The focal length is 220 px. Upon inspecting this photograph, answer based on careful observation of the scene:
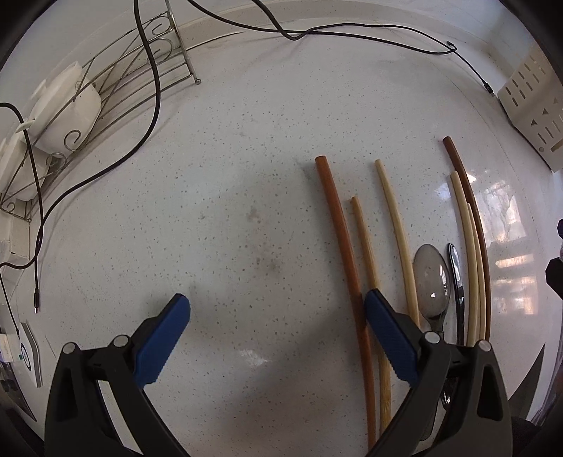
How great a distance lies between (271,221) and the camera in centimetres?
12.7

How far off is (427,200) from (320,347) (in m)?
0.121

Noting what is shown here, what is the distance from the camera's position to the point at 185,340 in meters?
0.115

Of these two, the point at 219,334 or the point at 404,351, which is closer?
the point at 404,351

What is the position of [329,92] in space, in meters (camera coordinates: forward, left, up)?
(0.146, -0.042, 0.117)

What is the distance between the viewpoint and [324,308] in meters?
0.115

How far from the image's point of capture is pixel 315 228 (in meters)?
0.125

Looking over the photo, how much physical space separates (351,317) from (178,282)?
10.6 centimetres

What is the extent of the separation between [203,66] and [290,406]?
300mm

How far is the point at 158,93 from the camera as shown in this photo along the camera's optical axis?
0.400ft

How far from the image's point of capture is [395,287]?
0.377 feet

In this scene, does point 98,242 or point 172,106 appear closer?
point 98,242

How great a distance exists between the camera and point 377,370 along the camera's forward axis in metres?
0.104

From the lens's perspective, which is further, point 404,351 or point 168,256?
point 168,256

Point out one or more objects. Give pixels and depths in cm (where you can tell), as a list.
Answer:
- wire dish rack (116,81)
- metal spoon (431,278): 11.2 cm

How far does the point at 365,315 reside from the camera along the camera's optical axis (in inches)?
4.32

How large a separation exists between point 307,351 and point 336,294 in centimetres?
3.7

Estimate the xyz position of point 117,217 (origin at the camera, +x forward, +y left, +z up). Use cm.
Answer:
(13.4, 12.5, 1.5)
